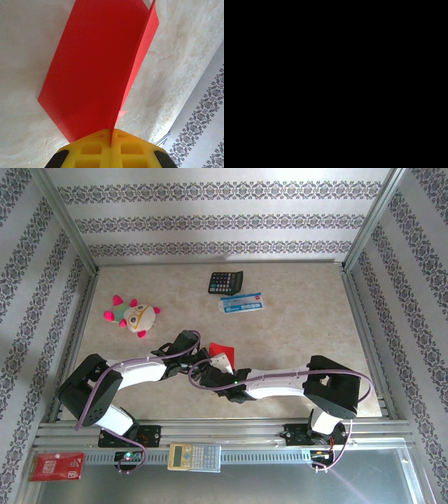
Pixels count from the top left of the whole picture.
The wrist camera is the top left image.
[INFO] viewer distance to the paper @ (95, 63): 0.10 m
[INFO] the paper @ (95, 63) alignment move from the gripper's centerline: 0.01 m to the left, 0.04 m up
